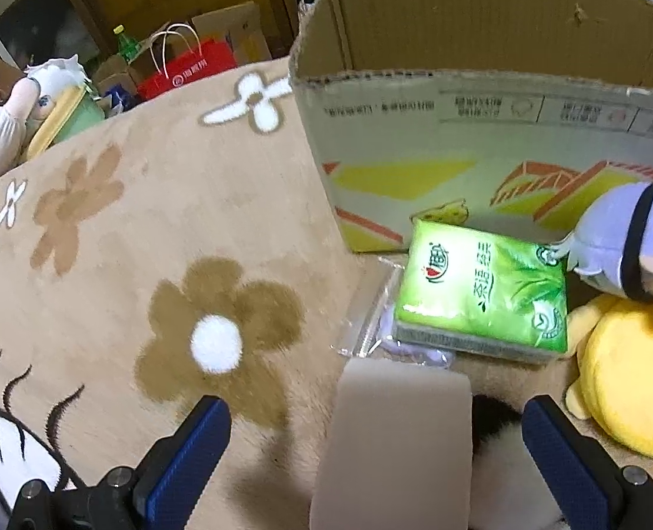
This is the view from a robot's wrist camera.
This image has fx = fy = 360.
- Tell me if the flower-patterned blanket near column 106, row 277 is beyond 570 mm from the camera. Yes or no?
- No.
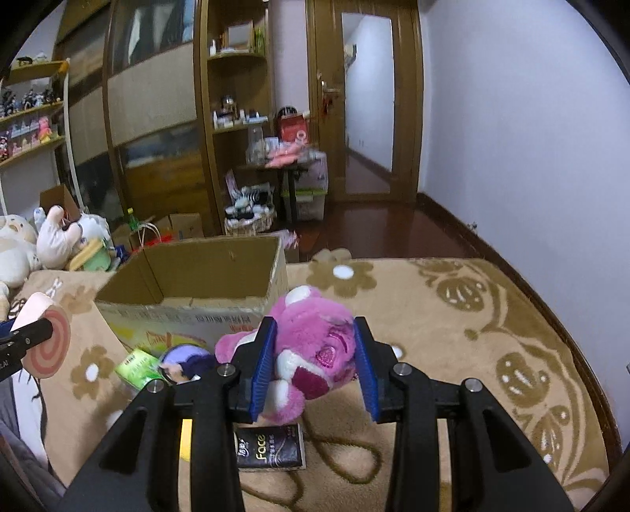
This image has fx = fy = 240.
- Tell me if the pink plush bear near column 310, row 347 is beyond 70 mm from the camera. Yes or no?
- Yes.
